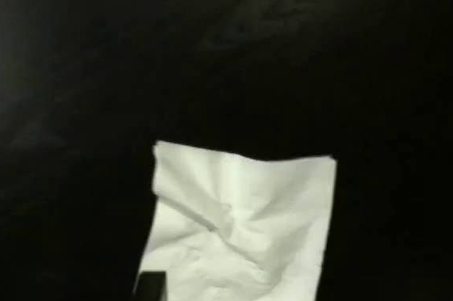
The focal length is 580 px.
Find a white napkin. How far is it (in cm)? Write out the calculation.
Pixel: (236, 241)
Endpoints: (151, 228), (324, 249)
Apparent size = sqrt((324 - 151)^2 + (249 - 228)^2) = 174 px
Physical size ≈ 15.5 cm
Depth = focal length * physical size / apparent size = 580 * 15.5 / 174 = 51.7 cm
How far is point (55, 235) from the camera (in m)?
0.532
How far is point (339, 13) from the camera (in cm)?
47.1
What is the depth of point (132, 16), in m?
0.477
